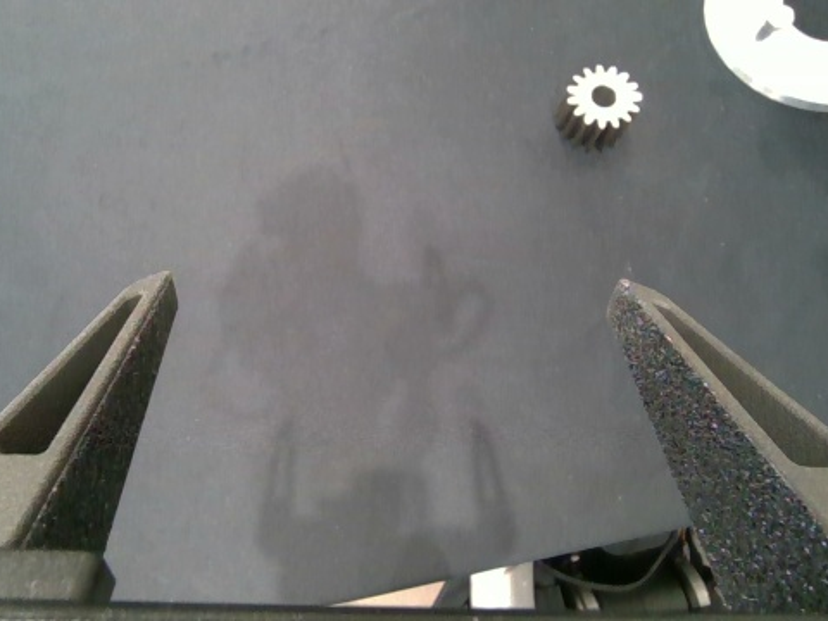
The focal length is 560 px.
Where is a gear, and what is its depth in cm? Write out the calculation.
Location: (597, 111)
Edge pixels: (568, 86), (627, 125)
Apparent span = √((627 − 568)² + (125 − 86)²) = 71 px
Actual span ≈ 4.1 cm
Depth = focal length × actual span ÷ apparent span = 560 × 4.1 ÷ 71 = 32.3 cm
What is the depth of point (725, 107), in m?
0.35
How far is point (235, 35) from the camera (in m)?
0.38
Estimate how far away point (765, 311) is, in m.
0.32
